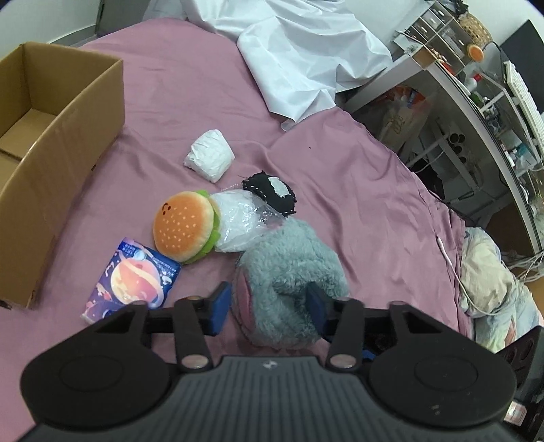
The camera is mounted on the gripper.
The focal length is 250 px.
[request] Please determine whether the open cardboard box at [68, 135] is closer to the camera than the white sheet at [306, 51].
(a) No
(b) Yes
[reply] b
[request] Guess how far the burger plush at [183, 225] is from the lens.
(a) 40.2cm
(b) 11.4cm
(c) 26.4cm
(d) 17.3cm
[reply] d
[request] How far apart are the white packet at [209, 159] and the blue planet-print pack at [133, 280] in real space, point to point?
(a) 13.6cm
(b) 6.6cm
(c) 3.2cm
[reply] a
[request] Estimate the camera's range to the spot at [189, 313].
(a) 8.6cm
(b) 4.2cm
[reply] a
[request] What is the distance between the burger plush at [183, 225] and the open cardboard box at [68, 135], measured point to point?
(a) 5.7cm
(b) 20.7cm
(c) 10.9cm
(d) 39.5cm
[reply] c
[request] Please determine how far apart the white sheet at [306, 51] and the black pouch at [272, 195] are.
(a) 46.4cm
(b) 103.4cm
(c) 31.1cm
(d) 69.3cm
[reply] a
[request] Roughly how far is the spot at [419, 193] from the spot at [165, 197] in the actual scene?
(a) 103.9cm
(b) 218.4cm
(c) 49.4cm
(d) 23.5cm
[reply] c
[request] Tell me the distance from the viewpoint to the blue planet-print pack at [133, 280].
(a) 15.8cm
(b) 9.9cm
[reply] a
